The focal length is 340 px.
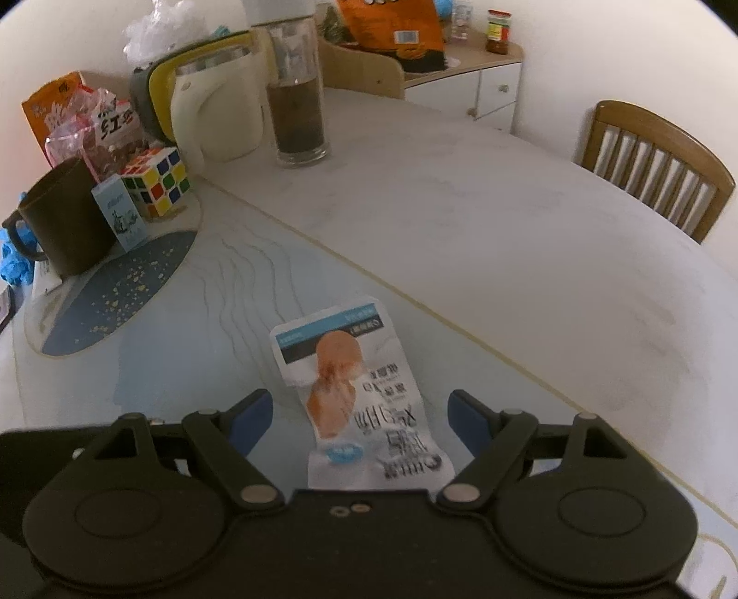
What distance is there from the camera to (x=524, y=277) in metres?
0.237

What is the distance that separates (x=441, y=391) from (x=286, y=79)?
30.4 cm

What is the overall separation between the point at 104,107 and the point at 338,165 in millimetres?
327

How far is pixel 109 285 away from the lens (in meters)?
0.257

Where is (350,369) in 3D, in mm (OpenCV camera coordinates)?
(-6, 29, 184)

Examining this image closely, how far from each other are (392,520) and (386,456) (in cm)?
11.1

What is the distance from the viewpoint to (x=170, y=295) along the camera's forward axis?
24.4 cm

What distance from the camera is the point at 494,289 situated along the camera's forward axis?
0.758 ft

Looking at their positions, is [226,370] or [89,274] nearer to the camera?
[226,370]

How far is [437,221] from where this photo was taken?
276 mm

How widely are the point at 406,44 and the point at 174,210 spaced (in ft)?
1.472

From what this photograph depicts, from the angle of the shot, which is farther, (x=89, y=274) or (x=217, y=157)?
(x=217, y=157)

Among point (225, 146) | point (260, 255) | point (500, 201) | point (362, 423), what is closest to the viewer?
point (362, 423)

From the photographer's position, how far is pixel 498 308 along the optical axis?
0.222 meters

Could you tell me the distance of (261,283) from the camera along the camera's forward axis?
0.803 feet

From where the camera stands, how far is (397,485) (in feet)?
0.486

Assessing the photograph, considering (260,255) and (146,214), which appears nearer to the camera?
(260,255)

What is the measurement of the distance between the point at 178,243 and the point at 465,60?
2.405 ft

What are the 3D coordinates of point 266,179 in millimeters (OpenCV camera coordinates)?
(-101, -143, 332)

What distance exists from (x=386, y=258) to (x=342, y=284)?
0.132ft

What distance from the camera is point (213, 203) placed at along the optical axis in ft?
1.031

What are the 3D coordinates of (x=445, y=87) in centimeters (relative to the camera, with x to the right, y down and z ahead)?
(15.8, -43.3, 53.4)

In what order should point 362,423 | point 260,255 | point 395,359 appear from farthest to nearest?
point 260,255, point 395,359, point 362,423
